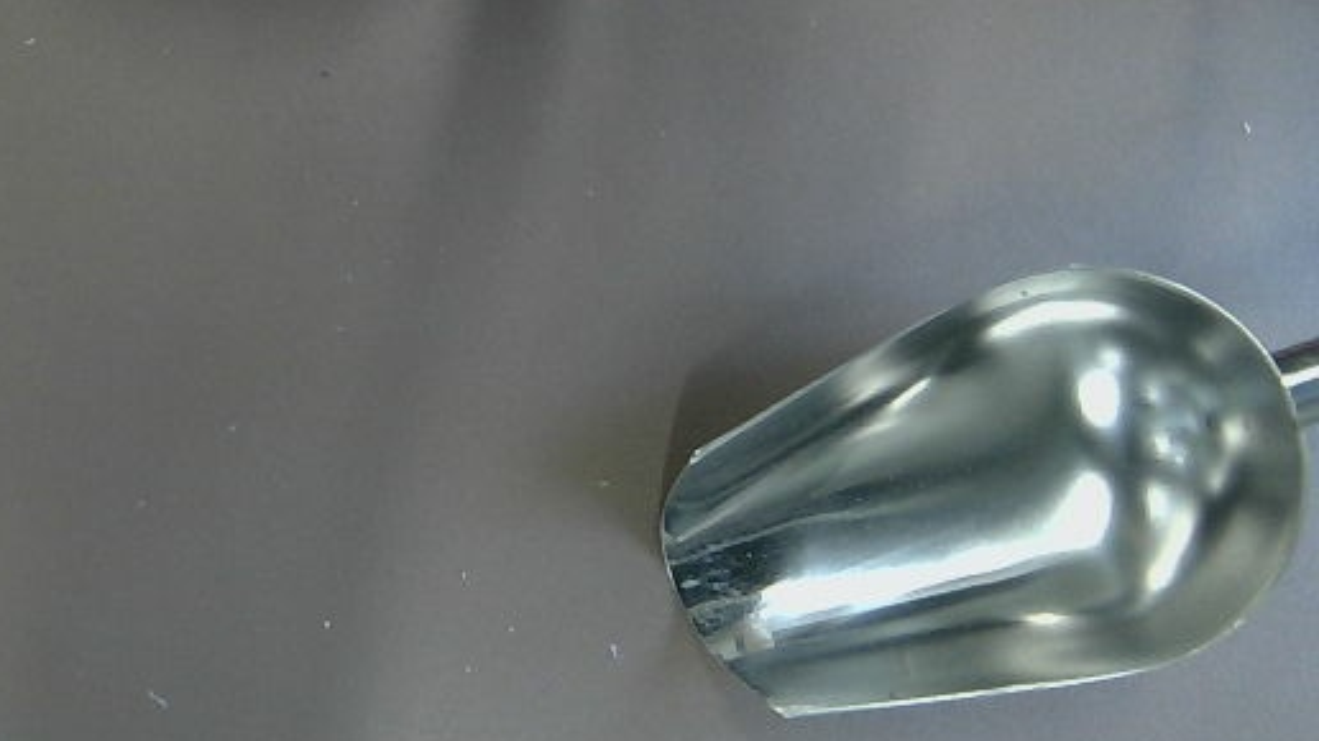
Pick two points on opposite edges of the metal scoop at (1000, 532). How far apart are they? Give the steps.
Physical size ≈ 9.5 cm
Edges: (972, 302), (1020, 687)
Size in pixels = √((1020 − 972)² + (687 − 302)²) = 388 px
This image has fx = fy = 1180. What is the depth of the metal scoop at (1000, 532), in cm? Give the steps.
Distance = focal length × physical size / size in pixels = 1180 × 9.5 / 388 = 28.9 cm
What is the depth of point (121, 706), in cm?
30.5
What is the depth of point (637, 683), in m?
0.311
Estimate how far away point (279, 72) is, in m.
0.317
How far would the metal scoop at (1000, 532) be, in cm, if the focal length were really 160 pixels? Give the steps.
Distance = focal length × physical size / size in pixels = 160 × 9.5 / 388 = 3.9 cm
